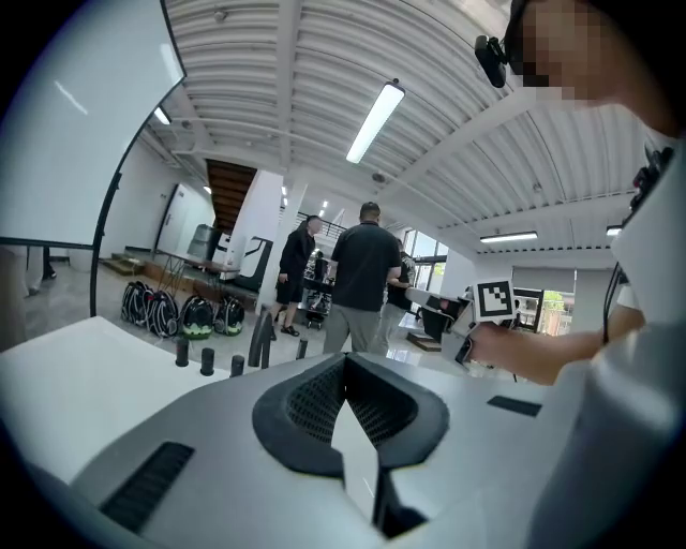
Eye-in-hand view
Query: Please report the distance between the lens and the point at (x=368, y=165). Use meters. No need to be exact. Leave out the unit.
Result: 2.12
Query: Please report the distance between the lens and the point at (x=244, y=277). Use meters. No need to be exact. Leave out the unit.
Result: 2.91
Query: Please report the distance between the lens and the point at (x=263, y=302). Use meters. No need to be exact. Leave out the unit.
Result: 2.64
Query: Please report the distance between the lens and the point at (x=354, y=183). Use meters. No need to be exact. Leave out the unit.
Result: 3.02
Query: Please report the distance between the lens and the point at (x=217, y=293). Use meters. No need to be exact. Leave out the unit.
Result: 2.43
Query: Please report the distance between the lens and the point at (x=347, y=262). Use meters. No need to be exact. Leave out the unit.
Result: 1.19
